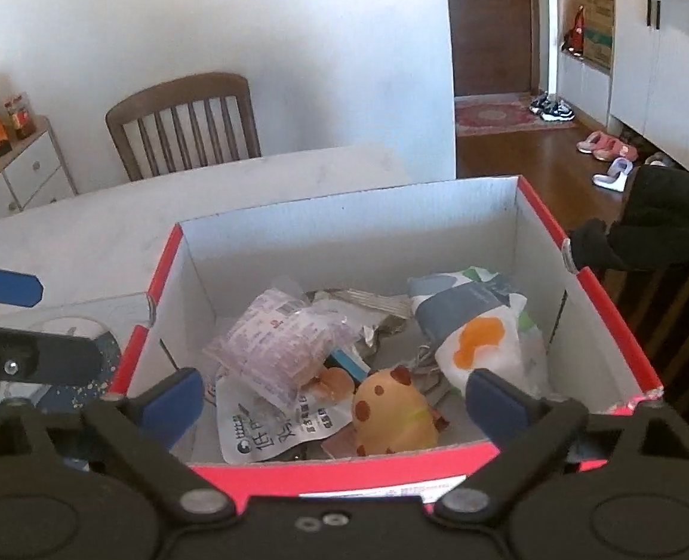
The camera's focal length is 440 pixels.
> Of the two, the spot at x=114, y=323 and the spot at x=439, y=168, which is closest to the camera?
A: the spot at x=439, y=168
B: the spot at x=114, y=323
B
> what is distance of the spot at x=192, y=94 to the camera
A: 1.140 m
B: 0.593 m
A
> Check which of the spot at x=157, y=96 and the spot at x=612, y=116 is farther from the camera.
A: the spot at x=612, y=116
B: the spot at x=157, y=96
A
> Depth to the spot at x=553, y=511, please.
A: 0.051 m
B: 0.024 m
A
> Taking 0.2 m as the threshold, is the spot at x=408, y=399 beyond it from the camera?
A: No
B: Yes
B
> What's the distance between the spot at x=439, y=168 and the spot at x=408, y=399?
A: 1.286 m
B: 2.714 m
C: 0.609 m
D: 0.289 m
A
> How much distance lies between the spot at x=157, y=96 and the spot at x=553, y=511, point to point?
A: 0.757 m
B: 0.427 m
C: 1.344 m
C
